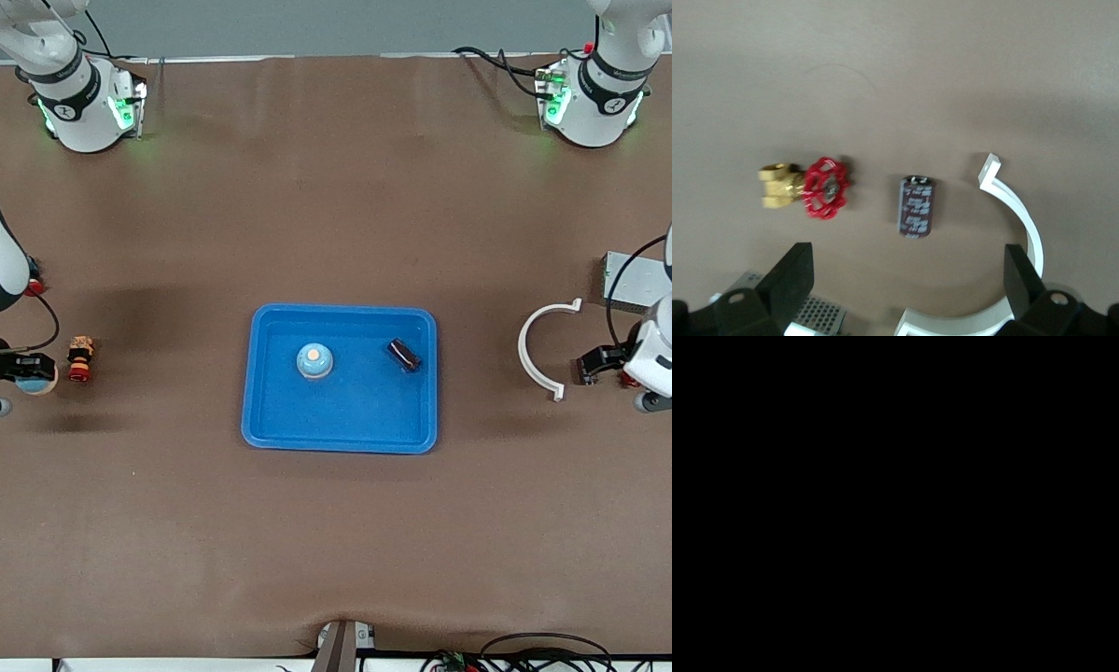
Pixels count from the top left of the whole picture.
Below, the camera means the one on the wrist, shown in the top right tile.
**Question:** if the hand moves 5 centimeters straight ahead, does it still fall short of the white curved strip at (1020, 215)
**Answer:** yep

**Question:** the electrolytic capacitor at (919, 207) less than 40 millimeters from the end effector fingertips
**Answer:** nope

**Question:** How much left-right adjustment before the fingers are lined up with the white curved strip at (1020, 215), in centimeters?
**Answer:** Roughly 8.5 centimeters to the right for the white curved strip at (1020, 215).

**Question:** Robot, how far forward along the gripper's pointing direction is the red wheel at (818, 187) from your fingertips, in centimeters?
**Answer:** The red wheel at (818, 187): 9.3 centimeters.

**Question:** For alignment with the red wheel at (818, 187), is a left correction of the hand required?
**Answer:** yep

